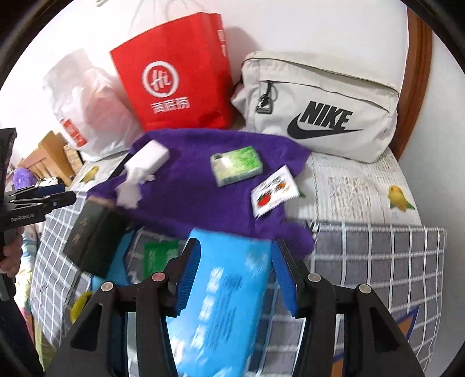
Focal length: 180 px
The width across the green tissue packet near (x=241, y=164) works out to 0.079 m.
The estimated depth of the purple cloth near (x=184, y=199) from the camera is 0.281 m.
